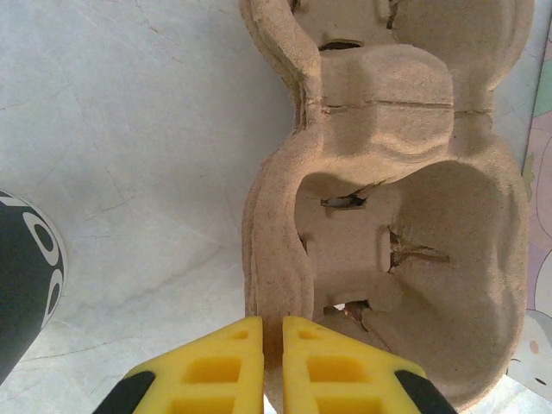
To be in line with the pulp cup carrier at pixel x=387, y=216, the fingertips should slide 5.3 cm right.
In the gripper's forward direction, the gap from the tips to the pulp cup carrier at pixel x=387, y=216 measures 6.9 cm.
